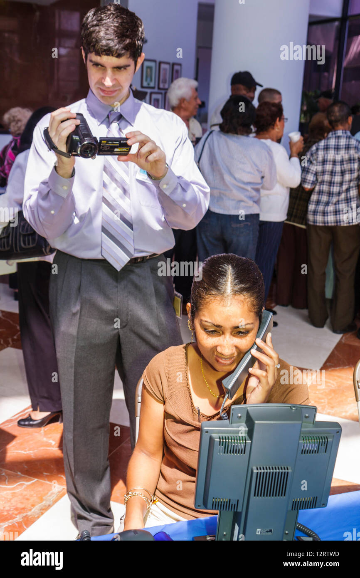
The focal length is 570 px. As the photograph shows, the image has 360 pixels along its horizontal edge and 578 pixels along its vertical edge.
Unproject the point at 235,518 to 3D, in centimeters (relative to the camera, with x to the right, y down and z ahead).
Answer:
(10, 41, 102)

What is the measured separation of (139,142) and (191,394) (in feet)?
2.46

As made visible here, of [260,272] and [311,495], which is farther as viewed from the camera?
[260,272]

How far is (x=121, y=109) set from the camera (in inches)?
74.4

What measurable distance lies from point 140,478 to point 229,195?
2527 mm

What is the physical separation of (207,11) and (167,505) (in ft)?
38.7

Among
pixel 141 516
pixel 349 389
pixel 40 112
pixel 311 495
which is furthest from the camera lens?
pixel 349 389

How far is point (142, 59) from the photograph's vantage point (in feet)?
6.13

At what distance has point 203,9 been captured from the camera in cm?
1143

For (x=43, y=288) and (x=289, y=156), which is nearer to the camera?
(x=43, y=288)

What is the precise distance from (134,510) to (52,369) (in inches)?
67.8

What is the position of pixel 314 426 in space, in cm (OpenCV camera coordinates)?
(23, 24, 99)

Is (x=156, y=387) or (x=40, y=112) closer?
(x=156, y=387)

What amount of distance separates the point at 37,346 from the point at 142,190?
1.47m

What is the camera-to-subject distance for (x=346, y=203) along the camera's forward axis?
173 inches

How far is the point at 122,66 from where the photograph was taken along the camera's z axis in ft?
5.69

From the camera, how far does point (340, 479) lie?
2703mm

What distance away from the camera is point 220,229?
12.8 ft

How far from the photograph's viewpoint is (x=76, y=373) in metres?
2.02

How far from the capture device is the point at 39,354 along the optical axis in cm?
307

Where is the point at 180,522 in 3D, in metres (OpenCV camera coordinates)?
(0.00, 0.53, 1.29)

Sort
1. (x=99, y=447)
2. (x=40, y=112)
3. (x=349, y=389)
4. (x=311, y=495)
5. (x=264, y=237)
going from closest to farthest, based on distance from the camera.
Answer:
1. (x=311, y=495)
2. (x=99, y=447)
3. (x=40, y=112)
4. (x=349, y=389)
5. (x=264, y=237)

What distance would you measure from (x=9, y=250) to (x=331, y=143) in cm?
268
